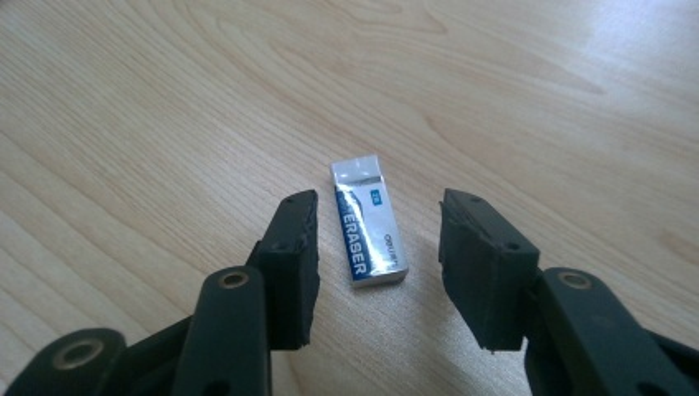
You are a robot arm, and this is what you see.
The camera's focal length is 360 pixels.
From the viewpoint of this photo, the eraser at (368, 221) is 11.8cm away.
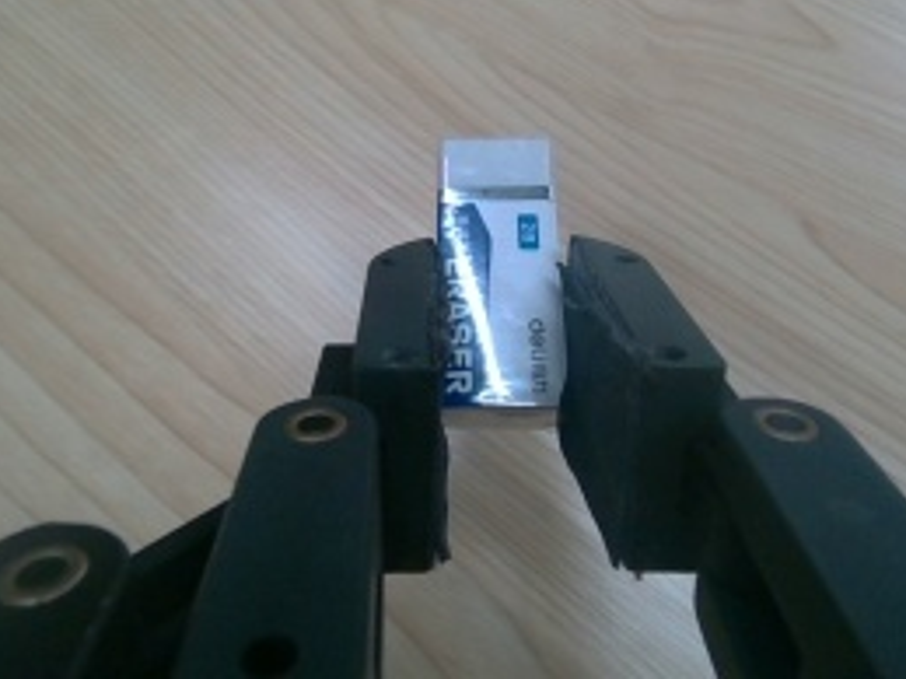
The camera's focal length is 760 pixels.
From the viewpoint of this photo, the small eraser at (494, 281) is 9.3cm away.
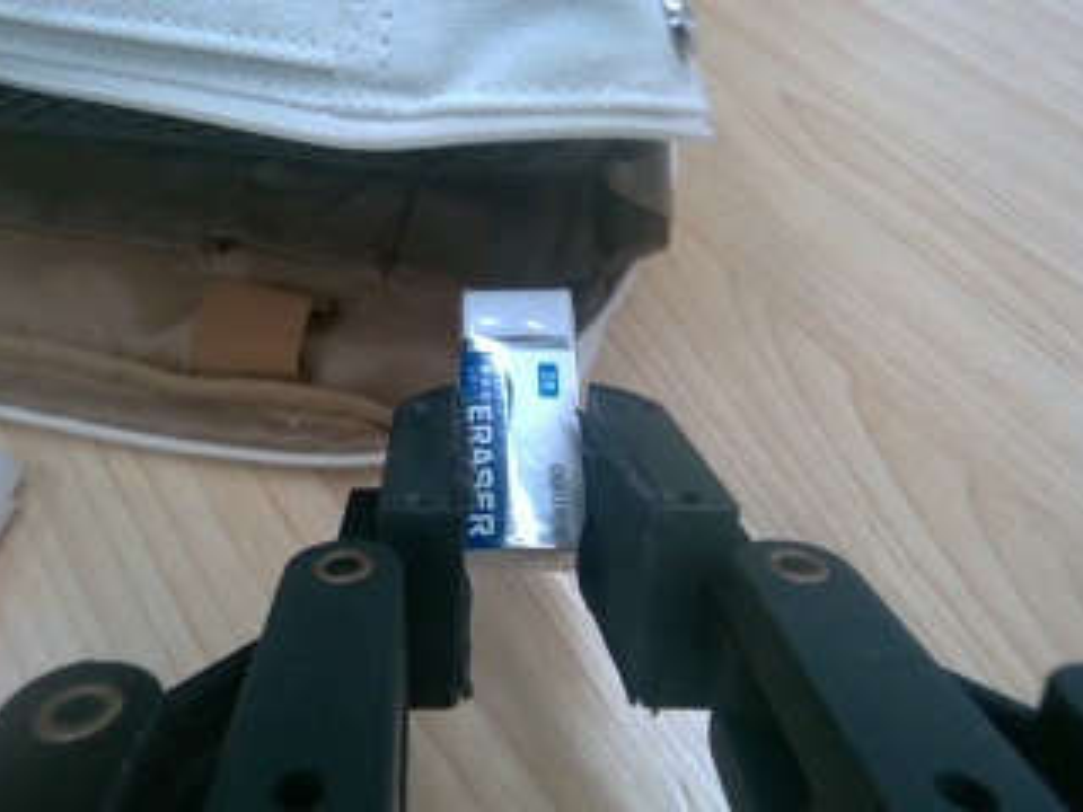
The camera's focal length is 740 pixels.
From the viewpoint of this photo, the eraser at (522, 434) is 9.3cm away.
